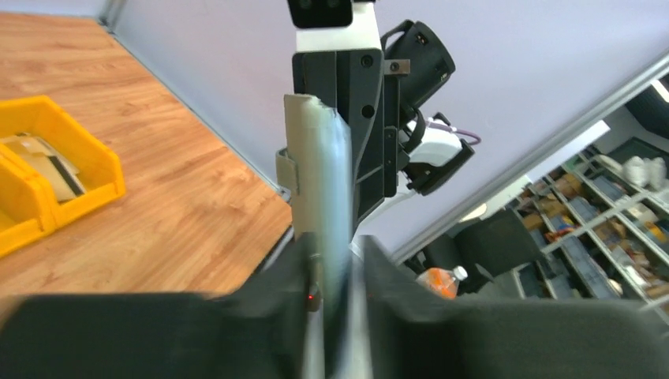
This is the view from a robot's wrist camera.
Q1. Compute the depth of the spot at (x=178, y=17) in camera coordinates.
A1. I'd estimate 86.8 cm.

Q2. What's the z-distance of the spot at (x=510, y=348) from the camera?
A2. Close to 3.2 cm.

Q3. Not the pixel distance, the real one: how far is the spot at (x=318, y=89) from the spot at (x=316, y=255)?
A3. I get 12.4 cm.

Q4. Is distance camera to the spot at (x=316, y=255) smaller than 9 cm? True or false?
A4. False.

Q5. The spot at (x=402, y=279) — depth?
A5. That's 9.2 cm.

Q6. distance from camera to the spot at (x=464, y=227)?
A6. Looks like 290.0 cm.

